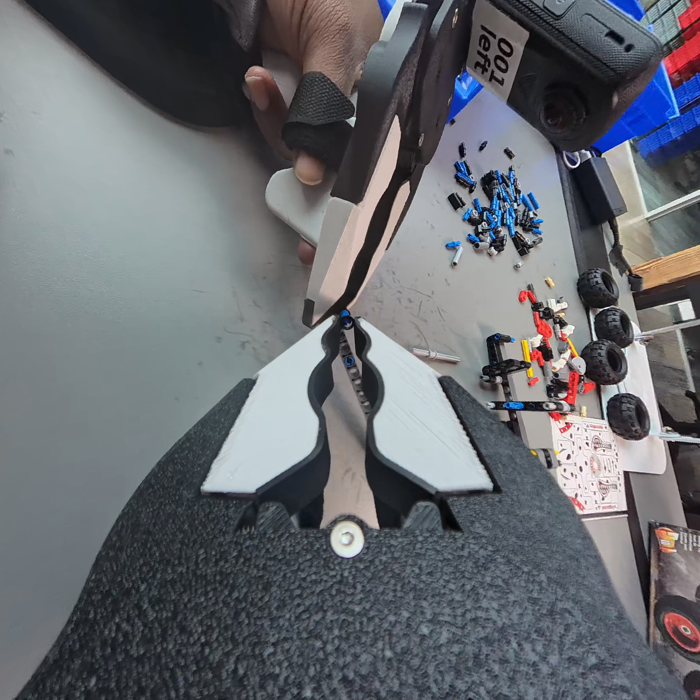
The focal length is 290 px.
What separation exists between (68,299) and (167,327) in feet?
0.138

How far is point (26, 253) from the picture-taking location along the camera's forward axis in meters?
0.136

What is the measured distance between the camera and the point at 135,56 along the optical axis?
0.533 feet

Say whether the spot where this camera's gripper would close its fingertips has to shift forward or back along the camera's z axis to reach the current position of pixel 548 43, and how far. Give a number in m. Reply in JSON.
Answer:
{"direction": "back", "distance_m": 0.032}

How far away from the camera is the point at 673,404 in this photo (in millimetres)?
2377

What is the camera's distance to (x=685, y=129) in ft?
10.178

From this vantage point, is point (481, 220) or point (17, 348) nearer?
point (17, 348)

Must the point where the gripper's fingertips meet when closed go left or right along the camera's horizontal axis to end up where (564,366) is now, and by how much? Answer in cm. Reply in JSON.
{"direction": "right", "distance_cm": 25.4}

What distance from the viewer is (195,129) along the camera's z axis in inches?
7.37

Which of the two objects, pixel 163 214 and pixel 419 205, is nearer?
pixel 163 214

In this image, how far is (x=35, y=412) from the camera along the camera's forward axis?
12.7 centimetres

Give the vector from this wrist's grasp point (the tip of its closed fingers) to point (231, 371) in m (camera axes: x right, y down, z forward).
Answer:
(-0.068, 0.027, 0.016)

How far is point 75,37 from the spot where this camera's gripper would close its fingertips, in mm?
215

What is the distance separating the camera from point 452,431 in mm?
77

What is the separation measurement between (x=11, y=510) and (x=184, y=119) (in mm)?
220

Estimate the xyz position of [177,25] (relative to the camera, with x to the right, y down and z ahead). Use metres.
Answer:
(-0.101, -0.191, 0.173)

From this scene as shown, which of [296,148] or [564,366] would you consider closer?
[296,148]

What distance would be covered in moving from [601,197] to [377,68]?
543mm

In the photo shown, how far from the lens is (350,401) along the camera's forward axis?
202mm

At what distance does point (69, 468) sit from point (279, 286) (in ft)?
0.451

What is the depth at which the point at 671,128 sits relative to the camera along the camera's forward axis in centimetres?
319.8

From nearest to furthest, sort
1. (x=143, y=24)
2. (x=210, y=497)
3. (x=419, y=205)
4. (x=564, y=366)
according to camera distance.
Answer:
(x=210, y=497), (x=143, y=24), (x=419, y=205), (x=564, y=366)

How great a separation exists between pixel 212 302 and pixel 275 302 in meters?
0.038

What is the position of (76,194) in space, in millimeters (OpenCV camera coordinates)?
(-139, -79, 150)

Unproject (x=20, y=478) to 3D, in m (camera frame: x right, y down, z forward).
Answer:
(-0.136, 0.053, 0.121)

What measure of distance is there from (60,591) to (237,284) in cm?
16.0

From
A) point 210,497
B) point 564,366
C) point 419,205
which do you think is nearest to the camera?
point 210,497
